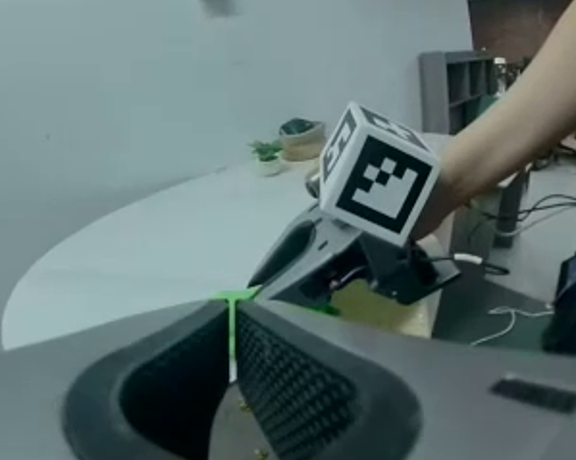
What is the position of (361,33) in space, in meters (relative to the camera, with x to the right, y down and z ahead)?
(0.332, -0.767, 1.003)

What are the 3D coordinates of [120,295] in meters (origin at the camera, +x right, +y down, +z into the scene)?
(-0.235, 0.106, 0.383)

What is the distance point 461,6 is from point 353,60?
128.5 cm

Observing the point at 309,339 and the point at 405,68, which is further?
the point at 405,68

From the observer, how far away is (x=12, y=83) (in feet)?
1.38

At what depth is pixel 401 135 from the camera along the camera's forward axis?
200 mm

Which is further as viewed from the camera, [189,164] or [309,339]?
[189,164]

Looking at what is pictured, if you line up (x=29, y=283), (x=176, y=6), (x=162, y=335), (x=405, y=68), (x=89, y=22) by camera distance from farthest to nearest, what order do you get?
(x=405, y=68) → (x=176, y=6) → (x=89, y=22) → (x=29, y=283) → (x=162, y=335)

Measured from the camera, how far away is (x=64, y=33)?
17.56 inches

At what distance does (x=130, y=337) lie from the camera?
74 mm

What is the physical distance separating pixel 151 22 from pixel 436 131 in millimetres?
1429

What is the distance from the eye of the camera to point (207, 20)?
643mm

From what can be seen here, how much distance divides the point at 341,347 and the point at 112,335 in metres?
0.06

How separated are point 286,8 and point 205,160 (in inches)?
22.72

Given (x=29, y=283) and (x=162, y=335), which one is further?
(x=29, y=283)

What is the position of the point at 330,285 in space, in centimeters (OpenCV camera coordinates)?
(3.6, 4.8, 25.6)

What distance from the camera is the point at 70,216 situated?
627 mm

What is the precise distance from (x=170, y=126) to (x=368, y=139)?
0.67 metres

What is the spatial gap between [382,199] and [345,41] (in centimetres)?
104.4

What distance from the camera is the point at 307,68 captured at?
90.3 centimetres

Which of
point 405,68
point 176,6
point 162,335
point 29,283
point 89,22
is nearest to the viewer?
point 162,335

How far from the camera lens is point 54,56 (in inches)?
17.97

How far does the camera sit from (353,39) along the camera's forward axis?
988 mm
